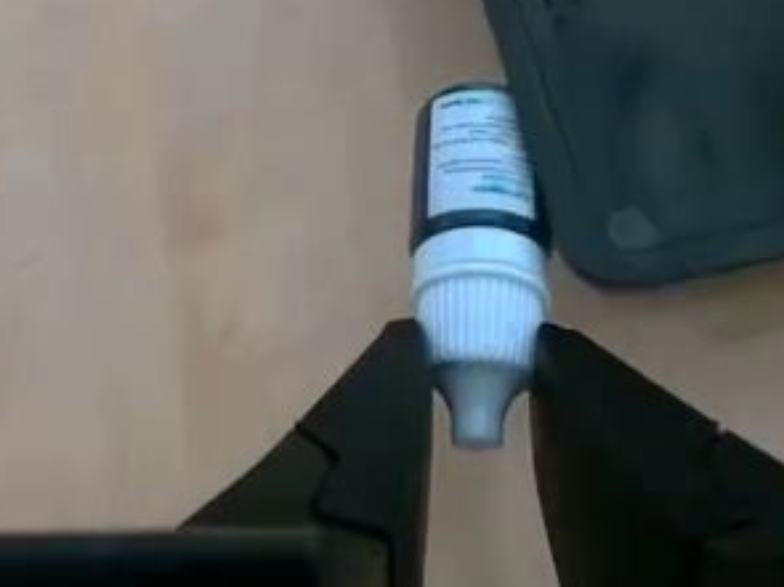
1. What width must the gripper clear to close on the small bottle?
Around 17mm, I'd say.
